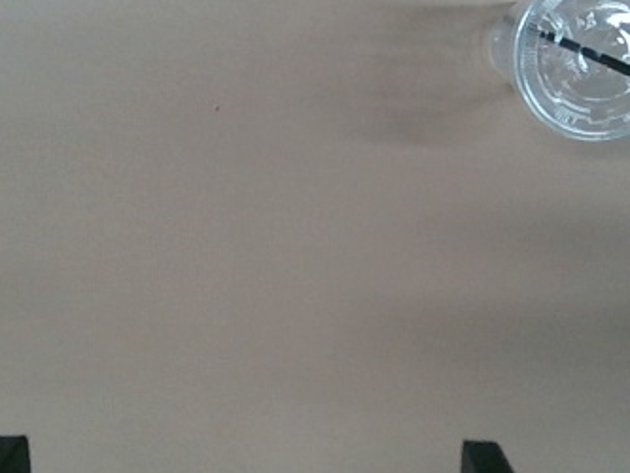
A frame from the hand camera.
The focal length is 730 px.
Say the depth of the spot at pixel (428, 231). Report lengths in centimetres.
57.3
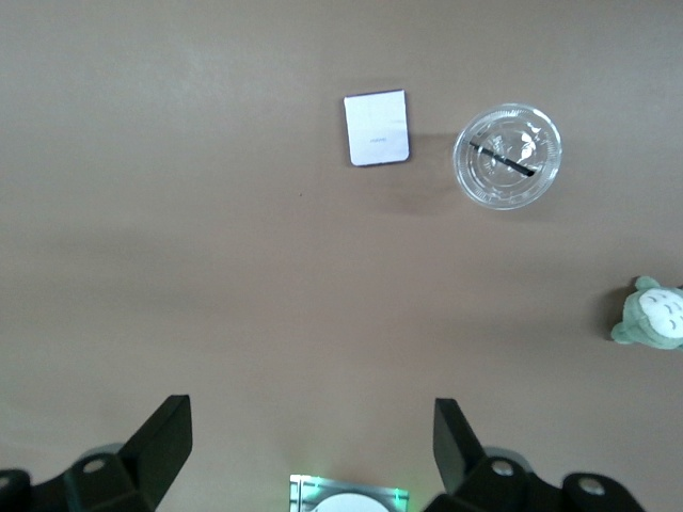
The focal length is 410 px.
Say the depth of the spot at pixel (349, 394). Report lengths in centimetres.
62.9
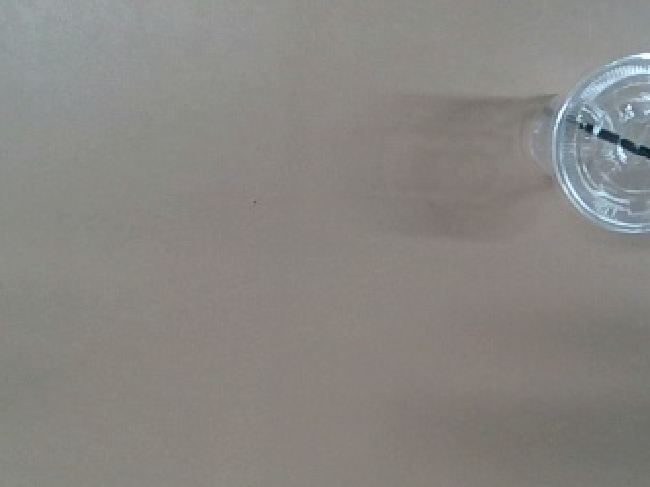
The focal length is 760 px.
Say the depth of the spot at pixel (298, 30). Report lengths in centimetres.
54.5
